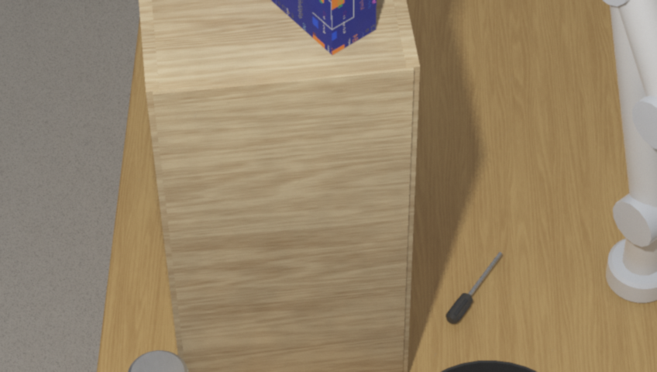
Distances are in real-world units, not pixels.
**Kindly provide the distance between point 340,341 and point 208,211. Round it.**
1 foot

**quick q: the screwdriver at 467,297 under 10 feet from the cam?
Options: Yes | No**
Yes

**How far does the camera sit from point 382,349?
Options: 4 feet | 13 feet | 7 feet**
7 feet

**Give the depth of point 340,341 relative to the camera.
Options: 3 feet | 7 feet | 14 feet**
7 feet

